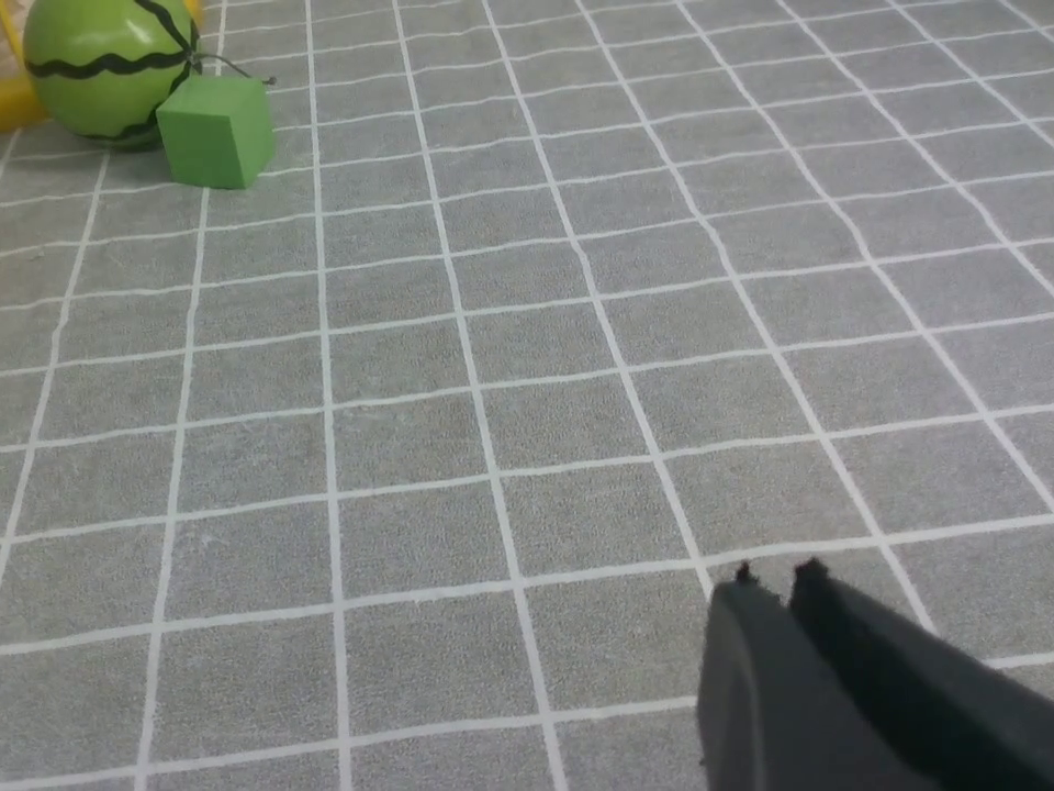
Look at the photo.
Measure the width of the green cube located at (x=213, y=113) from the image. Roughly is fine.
0.05 metres.
